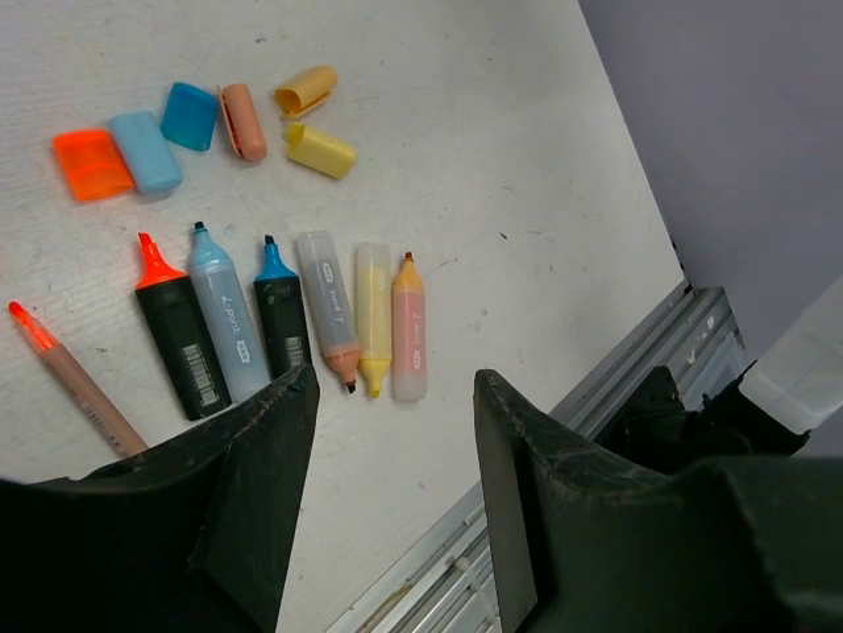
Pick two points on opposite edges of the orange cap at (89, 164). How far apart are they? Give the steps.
Physical size ≈ 2.6 cm
Edges: (66, 176), (117, 152)
Size in pixels = sqrt((117 - 66)^2 + (176 - 152)^2) = 56 px
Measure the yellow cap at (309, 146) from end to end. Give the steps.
Physical size ≈ 4.6 cm
Edges: (284, 136), (351, 164)
Size in pixels = sqrt((351 - 284)^2 + (164 - 136)^2) = 73 px
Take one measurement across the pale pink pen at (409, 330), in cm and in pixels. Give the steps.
Physical size ≈ 10.4 cm
Edges: (409, 252), (409, 401)
Size in pixels = 401 - 252 = 149 px
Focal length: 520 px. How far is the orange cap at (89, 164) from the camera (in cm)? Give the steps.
Distance = focal length * physical size / size in pixels = 520 * 2.6 / 56 = 24.1 cm
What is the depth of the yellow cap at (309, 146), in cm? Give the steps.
Distance = focal length * physical size / size in pixels = 520 * 4.6 / 73 = 32.8 cm
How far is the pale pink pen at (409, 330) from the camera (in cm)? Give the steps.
Distance = focal length * physical size / size in pixels = 520 * 10.4 / 149 = 36.3 cm
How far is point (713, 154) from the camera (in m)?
0.598
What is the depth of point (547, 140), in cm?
49.9
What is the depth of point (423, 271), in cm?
38.4
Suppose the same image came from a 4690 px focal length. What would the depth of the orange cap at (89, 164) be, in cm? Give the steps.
Distance = focal length * physical size / size in pixels = 4690 * 2.6 / 56 = 217.8 cm
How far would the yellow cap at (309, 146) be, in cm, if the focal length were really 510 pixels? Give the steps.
Distance = focal length * physical size / size in pixels = 510 * 4.6 / 73 = 32.1 cm
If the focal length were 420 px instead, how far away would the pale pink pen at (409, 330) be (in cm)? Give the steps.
Distance = focal length * physical size / size in pixels = 420 * 10.4 / 149 = 29.3 cm
